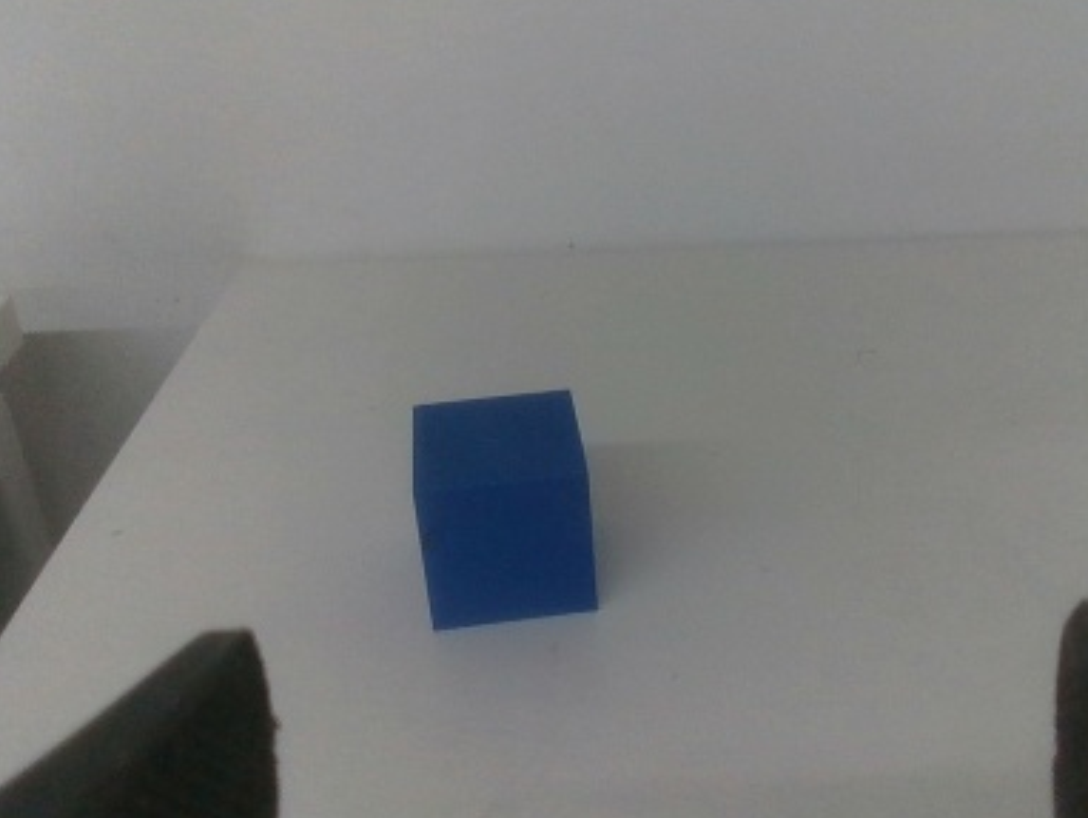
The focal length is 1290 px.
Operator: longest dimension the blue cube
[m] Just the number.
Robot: 0.069
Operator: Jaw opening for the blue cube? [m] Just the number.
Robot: 0.048
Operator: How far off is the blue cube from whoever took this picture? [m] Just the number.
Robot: 0.361
